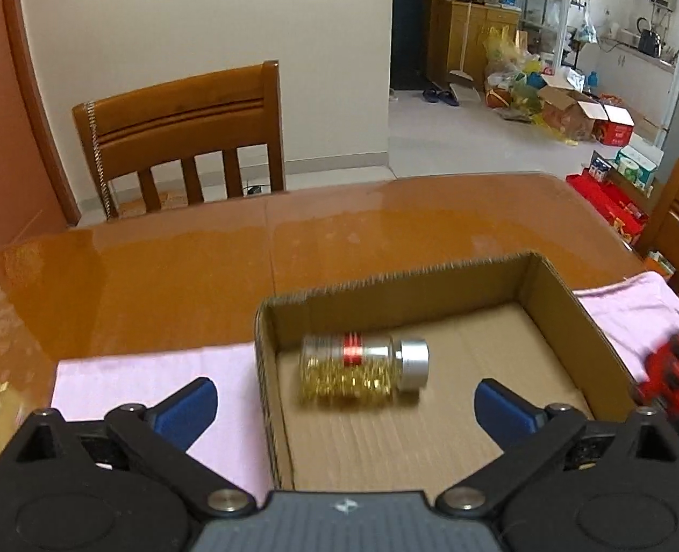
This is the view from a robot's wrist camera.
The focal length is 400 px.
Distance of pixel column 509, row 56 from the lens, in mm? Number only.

2988

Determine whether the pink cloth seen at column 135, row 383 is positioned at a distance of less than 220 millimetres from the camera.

no

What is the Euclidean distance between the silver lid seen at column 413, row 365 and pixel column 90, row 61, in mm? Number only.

2008

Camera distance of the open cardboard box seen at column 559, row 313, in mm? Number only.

307

